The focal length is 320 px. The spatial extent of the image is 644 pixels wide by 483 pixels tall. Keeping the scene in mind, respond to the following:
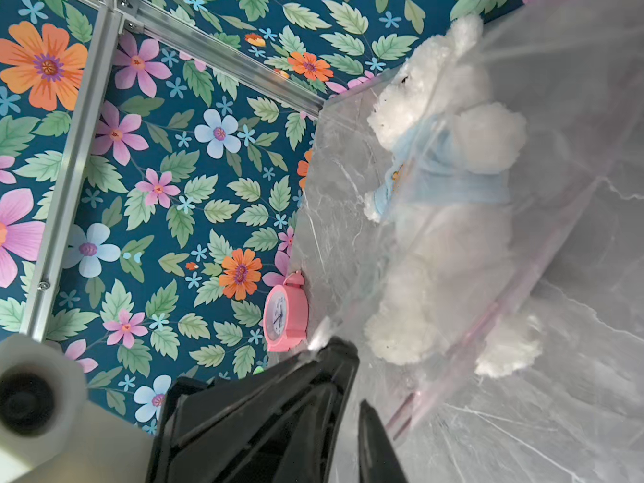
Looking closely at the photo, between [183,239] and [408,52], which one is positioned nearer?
[408,52]

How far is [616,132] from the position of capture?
0.825 ft

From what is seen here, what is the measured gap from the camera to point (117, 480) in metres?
0.129

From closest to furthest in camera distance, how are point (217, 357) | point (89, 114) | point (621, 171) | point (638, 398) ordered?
point (638, 398) → point (621, 171) → point (89, 114) → point (217, 357)

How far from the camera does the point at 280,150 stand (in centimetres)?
72.8

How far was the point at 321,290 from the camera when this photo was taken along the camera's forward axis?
56.1 cm

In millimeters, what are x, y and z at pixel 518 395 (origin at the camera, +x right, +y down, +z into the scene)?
(171, 125, 276)

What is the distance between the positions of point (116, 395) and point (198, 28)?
646 mm

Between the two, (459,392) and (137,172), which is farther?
(137,172)

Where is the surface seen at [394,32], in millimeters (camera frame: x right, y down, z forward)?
(103, -276, 454)

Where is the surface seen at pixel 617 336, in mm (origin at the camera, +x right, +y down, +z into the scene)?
(215, 65, 229)

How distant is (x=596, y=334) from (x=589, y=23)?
0.255 meters

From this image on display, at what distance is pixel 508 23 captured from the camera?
0.352 metres

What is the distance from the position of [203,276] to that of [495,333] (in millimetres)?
593

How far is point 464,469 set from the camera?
302 millimetres

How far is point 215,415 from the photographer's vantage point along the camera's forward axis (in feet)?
0.431

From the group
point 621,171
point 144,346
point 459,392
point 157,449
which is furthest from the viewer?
point 144,346

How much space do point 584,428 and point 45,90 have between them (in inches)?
30.14

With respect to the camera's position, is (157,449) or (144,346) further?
(144,346)

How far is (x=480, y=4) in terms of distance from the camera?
372 millimetres

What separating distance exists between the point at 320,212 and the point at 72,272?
1.450ft

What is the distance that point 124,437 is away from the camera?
0.141 m

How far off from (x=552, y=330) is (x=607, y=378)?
4.5 cm
